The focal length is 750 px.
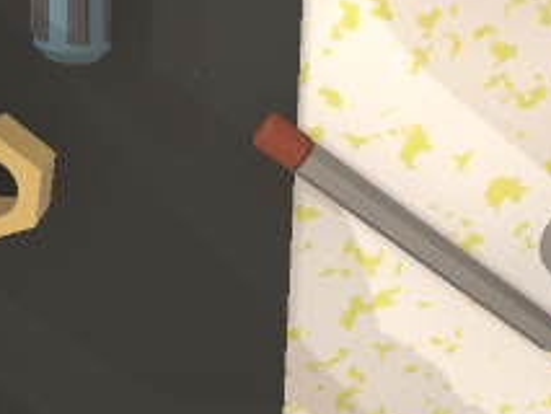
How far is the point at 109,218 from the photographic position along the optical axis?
200 mm

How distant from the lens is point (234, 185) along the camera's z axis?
0.196 metres

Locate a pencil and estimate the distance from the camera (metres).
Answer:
(417, 239), 0.193 metres

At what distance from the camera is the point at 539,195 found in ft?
0.656

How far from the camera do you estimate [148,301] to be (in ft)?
0.689

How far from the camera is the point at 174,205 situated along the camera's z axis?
19.8 centimetres

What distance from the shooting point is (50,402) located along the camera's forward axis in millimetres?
224

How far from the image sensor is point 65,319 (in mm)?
212

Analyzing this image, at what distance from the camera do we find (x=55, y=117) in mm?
188
